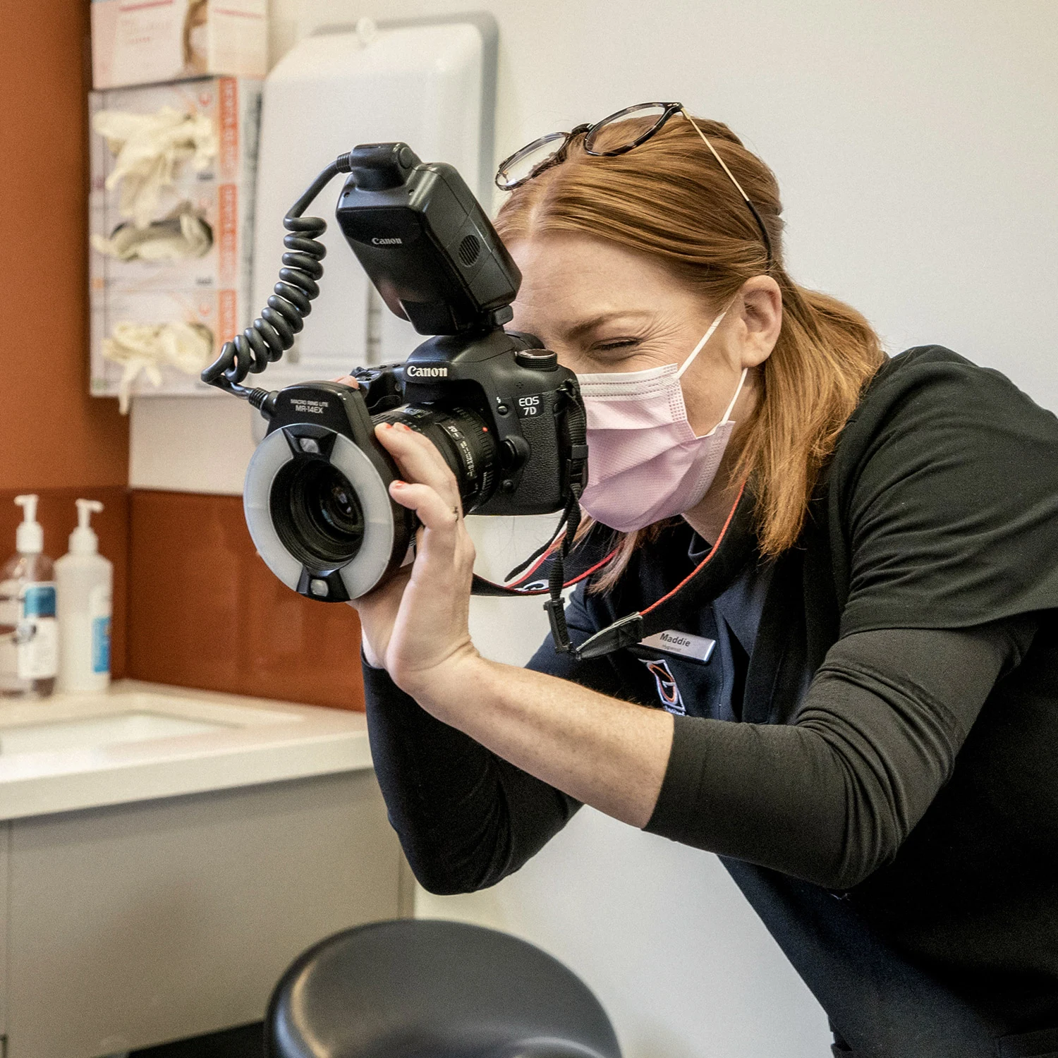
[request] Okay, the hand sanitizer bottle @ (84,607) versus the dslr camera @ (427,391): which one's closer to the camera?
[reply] The dslr camera
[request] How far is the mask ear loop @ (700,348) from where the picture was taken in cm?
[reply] 125 cm
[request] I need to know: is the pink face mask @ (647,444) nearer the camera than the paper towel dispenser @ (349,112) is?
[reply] Yes
